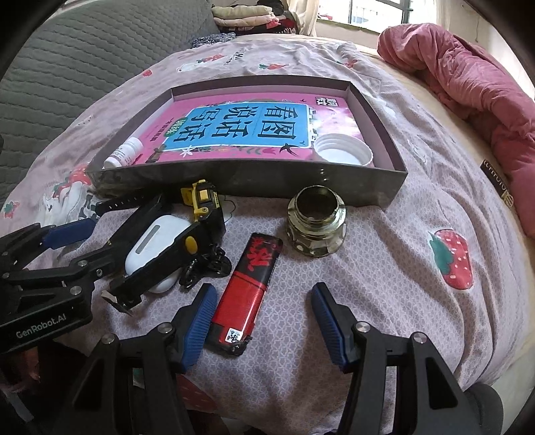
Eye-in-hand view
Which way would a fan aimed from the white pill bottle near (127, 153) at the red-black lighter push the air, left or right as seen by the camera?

right

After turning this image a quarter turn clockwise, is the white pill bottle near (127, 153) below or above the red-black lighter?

above

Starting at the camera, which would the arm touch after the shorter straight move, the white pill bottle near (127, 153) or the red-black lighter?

the red-black lighter

